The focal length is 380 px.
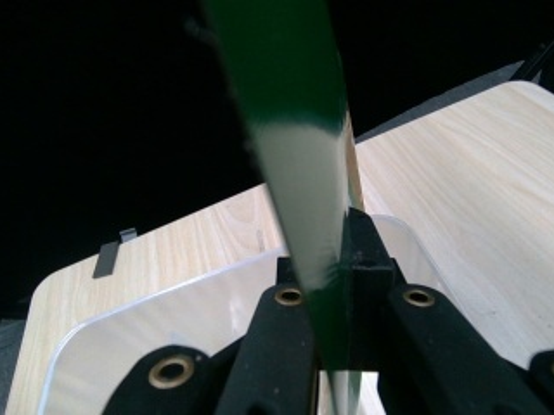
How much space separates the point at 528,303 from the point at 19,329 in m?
1.436

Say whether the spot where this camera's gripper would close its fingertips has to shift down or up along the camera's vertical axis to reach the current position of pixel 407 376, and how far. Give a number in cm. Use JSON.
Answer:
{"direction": "down", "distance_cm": 2.0}

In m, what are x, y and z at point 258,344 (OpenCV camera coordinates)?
(-0.003, 0.022, 0.061)

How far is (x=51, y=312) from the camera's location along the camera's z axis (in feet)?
1.279

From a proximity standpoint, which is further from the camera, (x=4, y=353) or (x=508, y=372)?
(x=4, y=353)

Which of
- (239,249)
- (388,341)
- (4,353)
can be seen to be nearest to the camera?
(388,341)

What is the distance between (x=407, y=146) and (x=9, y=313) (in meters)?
1.223

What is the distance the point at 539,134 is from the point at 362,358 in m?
0.387

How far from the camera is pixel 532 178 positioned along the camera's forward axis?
0.328 metres

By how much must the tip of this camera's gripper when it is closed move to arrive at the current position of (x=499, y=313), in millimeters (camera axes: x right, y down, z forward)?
(146, 68, 150)

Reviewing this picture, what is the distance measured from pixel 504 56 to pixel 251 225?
104.2 centimetres

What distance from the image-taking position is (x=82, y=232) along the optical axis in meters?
0.952

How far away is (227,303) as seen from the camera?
26.4 centimetres

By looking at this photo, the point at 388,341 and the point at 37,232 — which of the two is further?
the point at 37,232

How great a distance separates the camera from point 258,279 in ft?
0.835

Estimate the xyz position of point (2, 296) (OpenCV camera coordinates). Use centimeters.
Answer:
(-75.4, 24.6, 105.9)

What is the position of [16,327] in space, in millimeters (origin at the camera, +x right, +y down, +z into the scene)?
(-843, 391, 1245)

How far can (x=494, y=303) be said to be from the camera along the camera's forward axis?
26.8 centimetres

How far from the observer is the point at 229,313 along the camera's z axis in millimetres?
271

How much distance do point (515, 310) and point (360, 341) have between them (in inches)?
9.47

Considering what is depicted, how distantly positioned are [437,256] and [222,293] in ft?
0.586

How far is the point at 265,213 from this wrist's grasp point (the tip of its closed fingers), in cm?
28.4

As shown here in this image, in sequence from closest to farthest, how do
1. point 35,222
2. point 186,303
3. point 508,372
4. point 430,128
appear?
point 508,372 < point 186,303 < point 430,128 < point 35,222

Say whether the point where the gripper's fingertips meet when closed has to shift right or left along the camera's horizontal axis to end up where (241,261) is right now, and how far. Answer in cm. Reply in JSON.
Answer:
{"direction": "left", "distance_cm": 3.7}

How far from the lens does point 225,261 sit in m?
0.368

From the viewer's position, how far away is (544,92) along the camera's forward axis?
39.7cm

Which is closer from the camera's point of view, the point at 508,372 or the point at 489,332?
the point at 508,372
